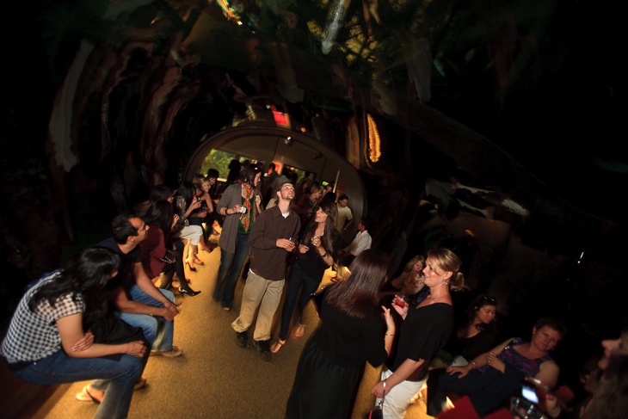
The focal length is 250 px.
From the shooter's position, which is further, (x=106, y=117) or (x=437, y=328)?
(x=106, y=117)

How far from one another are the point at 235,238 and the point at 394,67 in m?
3.14

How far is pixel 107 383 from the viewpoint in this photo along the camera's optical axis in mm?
2248

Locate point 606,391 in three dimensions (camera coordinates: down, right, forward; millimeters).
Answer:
(1104, 1768, 1510)

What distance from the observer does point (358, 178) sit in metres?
5.16

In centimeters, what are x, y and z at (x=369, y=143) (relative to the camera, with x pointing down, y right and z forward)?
(-110, 92, 412)

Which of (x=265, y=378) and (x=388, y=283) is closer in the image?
(x=265, y=378)

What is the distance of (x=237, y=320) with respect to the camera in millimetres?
3203

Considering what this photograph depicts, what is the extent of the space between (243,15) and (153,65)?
123 centimetres

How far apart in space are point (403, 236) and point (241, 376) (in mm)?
3231

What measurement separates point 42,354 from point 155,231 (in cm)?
147

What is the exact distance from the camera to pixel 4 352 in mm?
1644

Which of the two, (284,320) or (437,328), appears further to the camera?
(284,320)

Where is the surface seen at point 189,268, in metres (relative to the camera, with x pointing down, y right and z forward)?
(1.14, -2.39, 4.79)

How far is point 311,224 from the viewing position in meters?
3.31

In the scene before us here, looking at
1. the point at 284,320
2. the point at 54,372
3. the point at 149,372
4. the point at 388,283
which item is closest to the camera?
the point at 54,372

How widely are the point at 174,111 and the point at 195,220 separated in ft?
6.87

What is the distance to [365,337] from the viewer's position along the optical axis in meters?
1.78

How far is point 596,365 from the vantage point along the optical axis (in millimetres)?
2273

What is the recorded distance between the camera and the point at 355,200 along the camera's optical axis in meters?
5.84

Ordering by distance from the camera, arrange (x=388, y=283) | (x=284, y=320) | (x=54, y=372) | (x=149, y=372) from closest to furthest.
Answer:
(x=54, y=372), (x=149, y=372), (x=284, y=320), (x=388, y=283)

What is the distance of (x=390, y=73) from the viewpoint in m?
3.05

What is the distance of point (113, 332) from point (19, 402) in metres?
0.88
